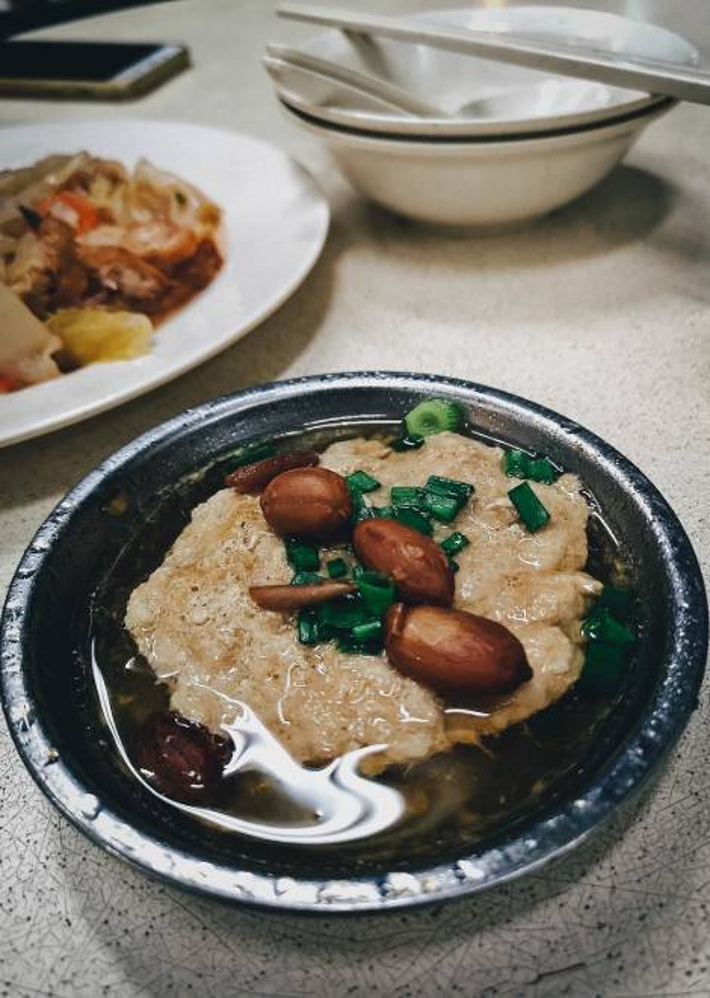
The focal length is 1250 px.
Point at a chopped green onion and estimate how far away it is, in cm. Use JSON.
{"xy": [432, 418], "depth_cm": 25.0}
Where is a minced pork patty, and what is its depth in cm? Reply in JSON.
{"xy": [339, 682], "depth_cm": 20.5}
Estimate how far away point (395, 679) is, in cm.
20.2
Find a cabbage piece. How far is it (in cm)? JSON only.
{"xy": [101, 334], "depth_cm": 30.3}
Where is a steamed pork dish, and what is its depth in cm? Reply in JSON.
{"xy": [375, 595], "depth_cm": 20.4}
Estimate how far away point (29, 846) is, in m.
0.208
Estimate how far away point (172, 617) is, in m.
0.220
